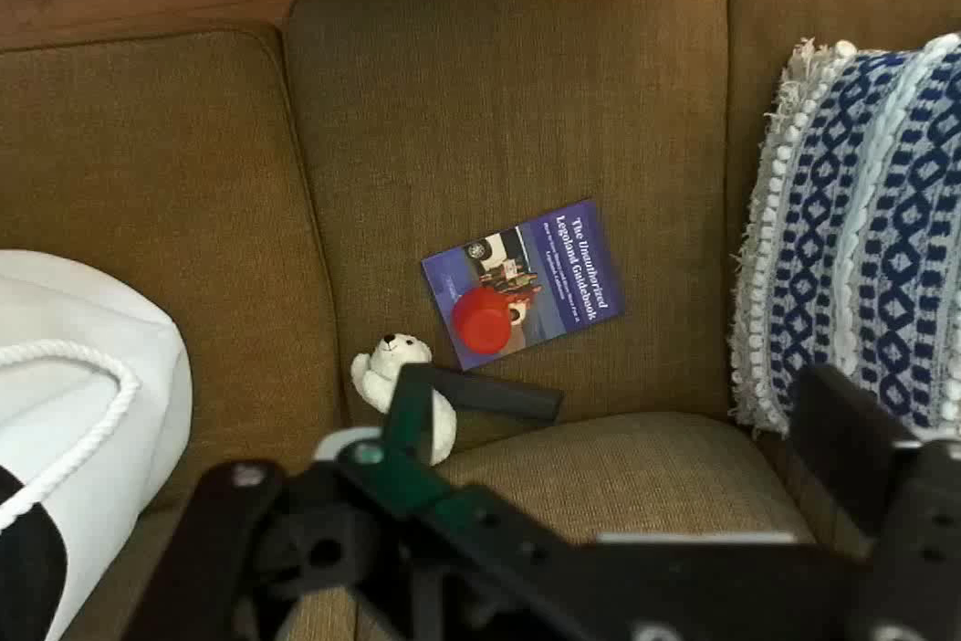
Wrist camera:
Of the red cup and the book, which is physically wider?
the book

what move in the camera's directions, left/right, up/down and forward/back, gets the red cup near 481,320 to where the book near 526,288 is?
right 57 mm; up 41 mm; forward 35 mm

